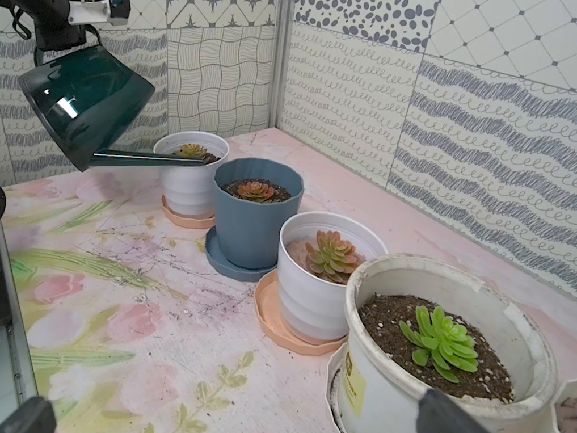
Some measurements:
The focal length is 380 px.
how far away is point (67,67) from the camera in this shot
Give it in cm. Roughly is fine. Around 51 centimetres
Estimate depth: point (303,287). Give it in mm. Around 436 millimetres
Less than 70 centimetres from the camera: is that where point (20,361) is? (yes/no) Yes
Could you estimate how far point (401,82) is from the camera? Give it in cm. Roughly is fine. Around 81 centimetres
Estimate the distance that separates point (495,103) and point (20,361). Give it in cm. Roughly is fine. Around 79 centimetres
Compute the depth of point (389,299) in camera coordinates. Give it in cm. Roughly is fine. Around 43 centimetres
